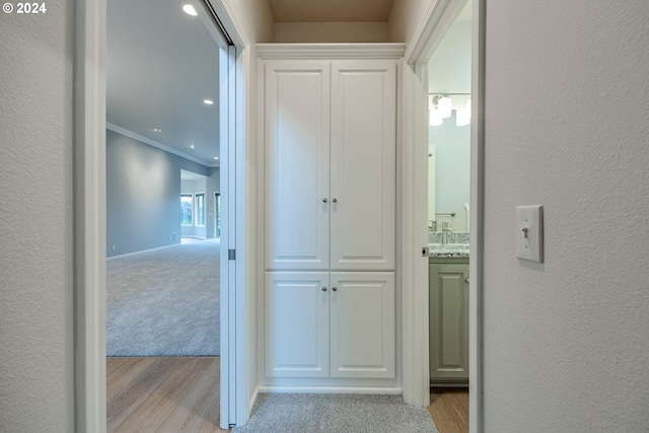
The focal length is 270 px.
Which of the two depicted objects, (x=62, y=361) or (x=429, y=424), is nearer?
(x=62, y=361)

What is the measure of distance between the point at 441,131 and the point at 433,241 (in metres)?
0.97

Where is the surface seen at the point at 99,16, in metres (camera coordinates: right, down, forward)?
(-0.47, -0.41, 0.56)

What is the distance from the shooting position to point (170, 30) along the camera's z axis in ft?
8.58

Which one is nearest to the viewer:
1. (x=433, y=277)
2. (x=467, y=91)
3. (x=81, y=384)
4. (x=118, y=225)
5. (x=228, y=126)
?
(x=81, y=384)

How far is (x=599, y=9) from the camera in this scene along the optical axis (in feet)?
1.48

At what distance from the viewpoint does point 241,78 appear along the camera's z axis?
1.48 meters

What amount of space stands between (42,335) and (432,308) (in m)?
1.85

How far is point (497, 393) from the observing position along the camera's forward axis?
2.39ft

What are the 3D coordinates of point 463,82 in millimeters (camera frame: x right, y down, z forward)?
(1182, -1134, 2303)

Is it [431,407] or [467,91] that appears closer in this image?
[431,407]

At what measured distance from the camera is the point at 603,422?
0.45 m

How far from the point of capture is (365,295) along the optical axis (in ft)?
5.73

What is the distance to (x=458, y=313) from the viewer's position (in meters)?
1.80

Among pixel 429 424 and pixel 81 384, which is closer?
pixel 81 384

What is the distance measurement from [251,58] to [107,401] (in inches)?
92.3

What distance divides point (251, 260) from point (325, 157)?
78 cm

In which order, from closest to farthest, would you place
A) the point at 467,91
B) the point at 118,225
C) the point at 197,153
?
the point at 467,91 → the point at 118,225 → the point at 197,153

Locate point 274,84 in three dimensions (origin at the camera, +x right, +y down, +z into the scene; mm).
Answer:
(-319, -838, 1728)

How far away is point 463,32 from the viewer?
196 centimetres

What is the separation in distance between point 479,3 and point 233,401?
78.6 inches

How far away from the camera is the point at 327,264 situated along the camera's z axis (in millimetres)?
1745

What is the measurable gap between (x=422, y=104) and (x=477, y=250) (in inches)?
44.2
